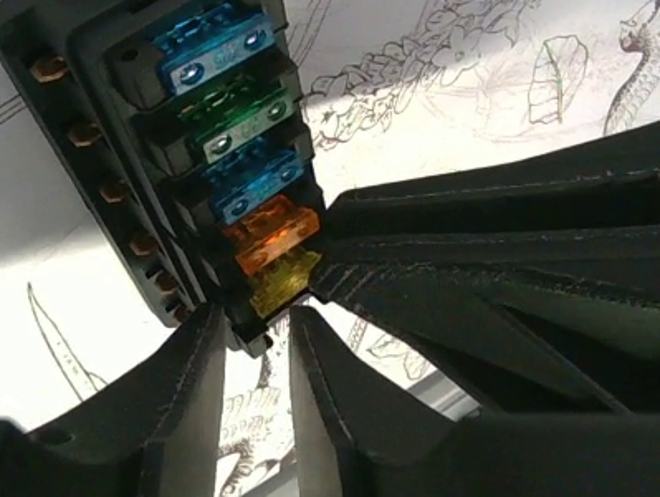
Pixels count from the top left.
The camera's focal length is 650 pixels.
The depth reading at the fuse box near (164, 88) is 100 millimeters.
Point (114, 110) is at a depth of 103 millimeters.
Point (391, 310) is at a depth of 141 millimeters.
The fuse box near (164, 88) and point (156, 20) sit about 10 millimeters from each other.
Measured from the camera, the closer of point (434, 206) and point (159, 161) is point (159, 161).
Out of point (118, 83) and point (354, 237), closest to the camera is point (118, 83).
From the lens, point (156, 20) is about 98 millimeters away.
